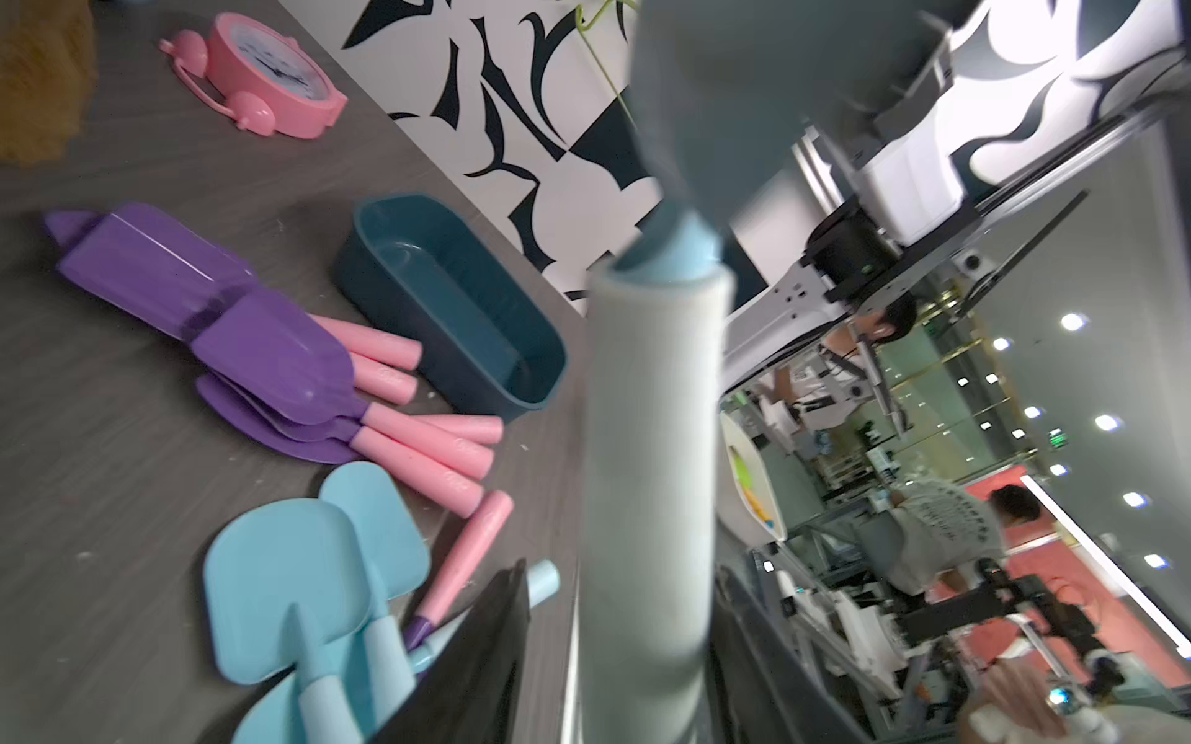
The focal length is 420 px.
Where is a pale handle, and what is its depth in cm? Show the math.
Location: (428, 476)
Endpoints: (355, 436), (478, 505)
Apparent size = √((478 − 355)² + (505 − 436)²) = 141 px
True size ≈ 10.2 cm
Distance = focal length × true size ÷ apparent size = 420 × 10.2 ÷ 141 = 30.4 cm
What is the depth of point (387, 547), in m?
0.281
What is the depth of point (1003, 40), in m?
0.634
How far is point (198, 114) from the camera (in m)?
0.366
